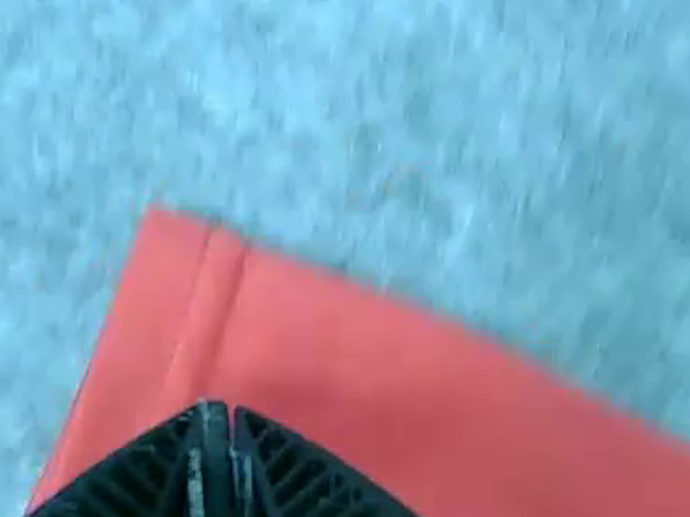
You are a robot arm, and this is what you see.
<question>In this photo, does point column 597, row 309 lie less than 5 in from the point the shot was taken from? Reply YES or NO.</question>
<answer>NO.</answer>
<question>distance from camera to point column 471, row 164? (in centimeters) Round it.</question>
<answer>Approximately 16 cm.</answer>
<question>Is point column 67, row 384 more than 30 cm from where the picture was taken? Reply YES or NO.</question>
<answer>NO.</answer>
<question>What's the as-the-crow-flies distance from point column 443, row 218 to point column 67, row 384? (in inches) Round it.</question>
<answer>Approximately 3 in.</answer>
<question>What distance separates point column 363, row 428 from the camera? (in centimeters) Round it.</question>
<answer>Approximately 14 cm.</answer>
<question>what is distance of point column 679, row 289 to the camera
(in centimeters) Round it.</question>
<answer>Approximately 17 cm.</answer>
